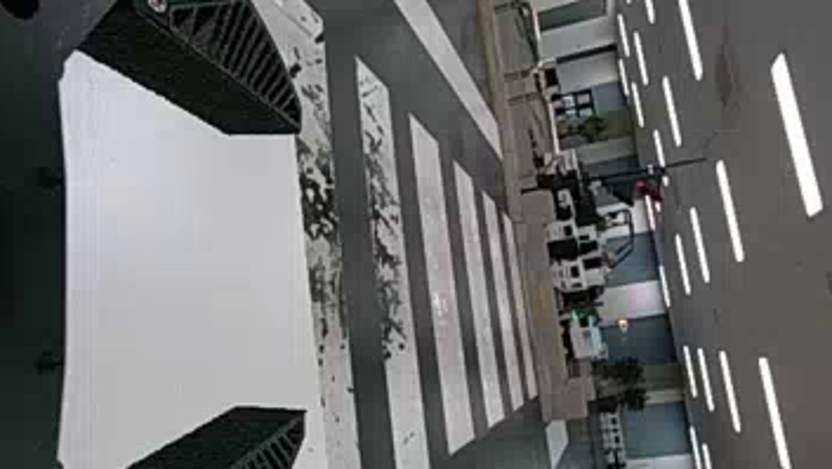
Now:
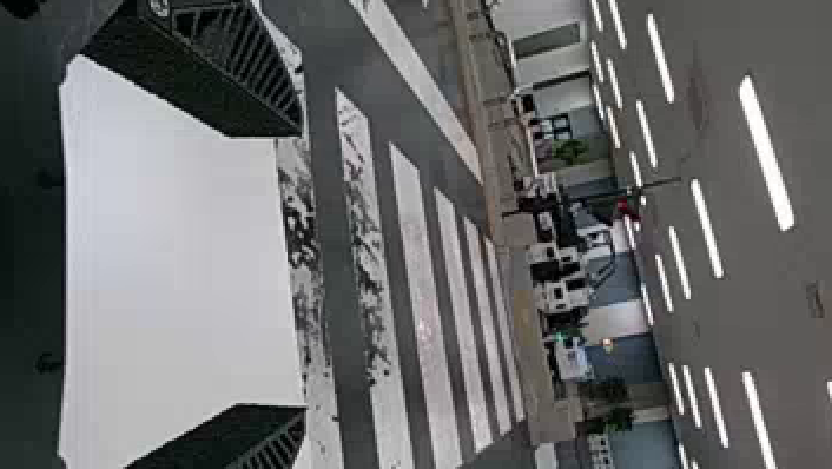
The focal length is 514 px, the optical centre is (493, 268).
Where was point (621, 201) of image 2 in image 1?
[641, 180]
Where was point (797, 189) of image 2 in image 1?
[827, 175]
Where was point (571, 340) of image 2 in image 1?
[586, 319]
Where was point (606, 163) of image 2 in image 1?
[629, 141]
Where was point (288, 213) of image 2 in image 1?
[307, 184]
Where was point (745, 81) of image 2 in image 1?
[779, 60]
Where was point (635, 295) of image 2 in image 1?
[652, 276]
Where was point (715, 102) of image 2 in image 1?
[745, 82]
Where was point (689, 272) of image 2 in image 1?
[709, 254]
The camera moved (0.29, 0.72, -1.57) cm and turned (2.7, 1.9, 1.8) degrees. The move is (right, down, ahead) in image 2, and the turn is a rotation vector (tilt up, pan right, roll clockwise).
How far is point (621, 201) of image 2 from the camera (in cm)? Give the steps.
In image 1: (641, 180)
Lens distortion: small
Without the rotation = (641, 180) rotated by (-2.7, -1.9, -1.8) degrees = (619, 201)
Disparity in x = 619 - 621 = -2 px, too small to triangulate
Depth: about 646.6 cm
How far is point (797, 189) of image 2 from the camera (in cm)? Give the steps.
In image 1: (827, 175)
Lens distortion: small
Without the rotation = (827, 175) rotated by (-2.7, -1.9, -1.8) degrees = (798, 192)
Disparity in y = 192 - 189 = 3 px, too small to triangulate
Depth: about 364.0 cm
